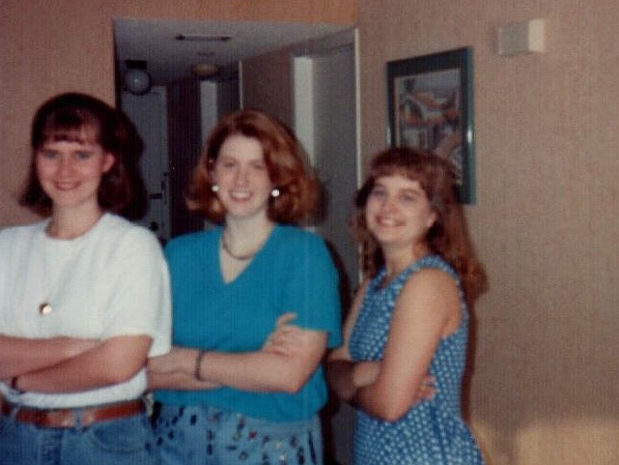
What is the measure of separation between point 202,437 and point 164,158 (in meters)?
6.05

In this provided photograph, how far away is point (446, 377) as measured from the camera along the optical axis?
6.07 feet

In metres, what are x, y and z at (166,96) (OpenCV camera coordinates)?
(-1.21, -1.15, 7.43)

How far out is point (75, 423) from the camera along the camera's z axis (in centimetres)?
162

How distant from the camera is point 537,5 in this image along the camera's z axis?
2.88 m

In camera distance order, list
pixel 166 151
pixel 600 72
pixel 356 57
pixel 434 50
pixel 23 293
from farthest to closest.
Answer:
1. pixel 166 151
2. pixel 356 57
3. pixel 434 50
4. pixel 600 72
5. pixel 23 293

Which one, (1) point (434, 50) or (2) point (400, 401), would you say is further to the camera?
(1) point (434, 50)

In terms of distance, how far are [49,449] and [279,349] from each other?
45 cm

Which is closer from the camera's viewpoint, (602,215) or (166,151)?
(602,215)

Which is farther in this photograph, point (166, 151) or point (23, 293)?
point (166, 151)

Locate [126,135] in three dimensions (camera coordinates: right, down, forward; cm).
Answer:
(-38, -20, 182)

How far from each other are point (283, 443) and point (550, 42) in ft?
5.69

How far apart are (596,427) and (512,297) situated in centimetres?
58

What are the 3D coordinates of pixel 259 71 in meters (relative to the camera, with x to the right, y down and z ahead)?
(-0.30, -0.98, 5.30)

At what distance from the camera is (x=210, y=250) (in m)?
1.84

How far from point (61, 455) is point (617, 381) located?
5.56ft

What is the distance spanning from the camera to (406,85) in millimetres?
3701

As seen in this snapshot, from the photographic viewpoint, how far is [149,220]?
7519 millimetres

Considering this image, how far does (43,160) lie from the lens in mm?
1713

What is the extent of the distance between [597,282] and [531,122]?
24.3 inches

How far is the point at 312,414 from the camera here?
5.82 ft

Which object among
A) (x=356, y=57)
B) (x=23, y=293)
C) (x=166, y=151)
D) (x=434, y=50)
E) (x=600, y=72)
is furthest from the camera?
(x=166, y=151)

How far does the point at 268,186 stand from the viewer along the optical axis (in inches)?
72.1
